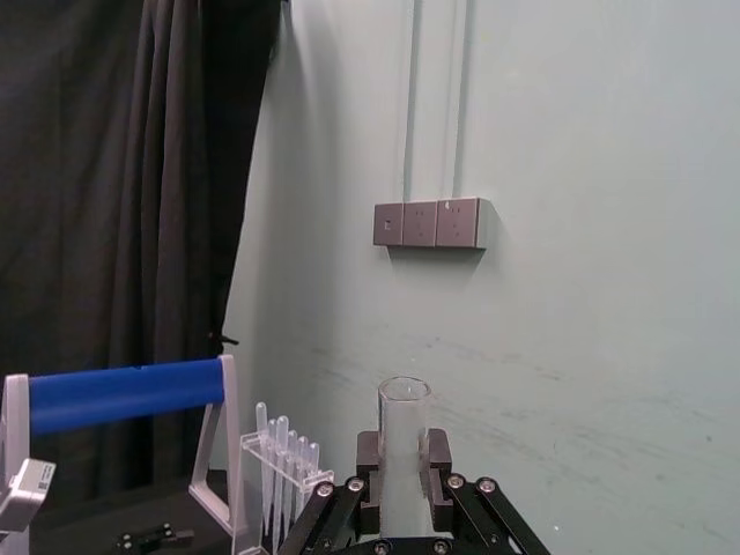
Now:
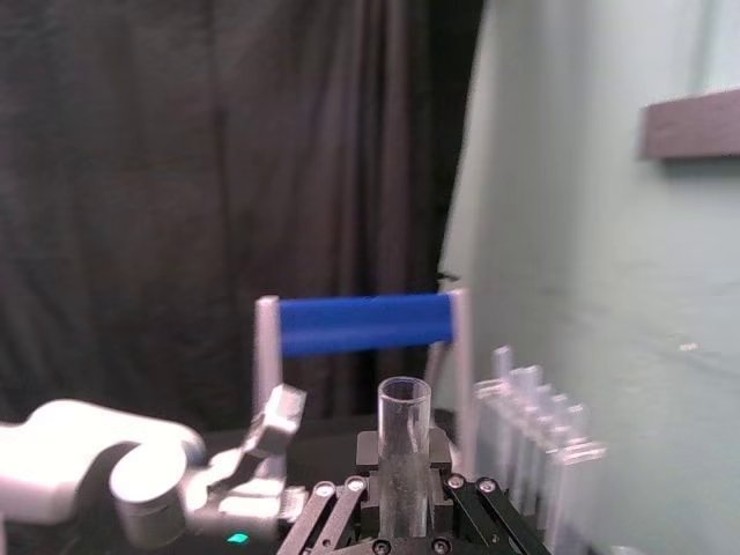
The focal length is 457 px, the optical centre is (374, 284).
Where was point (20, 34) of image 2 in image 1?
out of view
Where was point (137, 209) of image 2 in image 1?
out of view
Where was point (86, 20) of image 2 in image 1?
out of view
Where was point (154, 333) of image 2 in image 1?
out of view
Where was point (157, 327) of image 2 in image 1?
out of view
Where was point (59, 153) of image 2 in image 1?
out of view
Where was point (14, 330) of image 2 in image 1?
out of view
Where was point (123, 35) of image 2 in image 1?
out of view
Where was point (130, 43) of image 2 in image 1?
out of view
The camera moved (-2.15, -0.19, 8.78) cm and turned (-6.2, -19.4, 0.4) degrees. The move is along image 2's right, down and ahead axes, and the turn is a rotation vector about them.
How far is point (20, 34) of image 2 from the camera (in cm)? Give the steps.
Match in image 1: out of view, so can't triangulate
Depth by eye ~ 100.2 cm
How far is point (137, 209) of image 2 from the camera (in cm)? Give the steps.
Match in image 1: out of view, so can't triangulate
Depth by eye ~ 113.4 cm
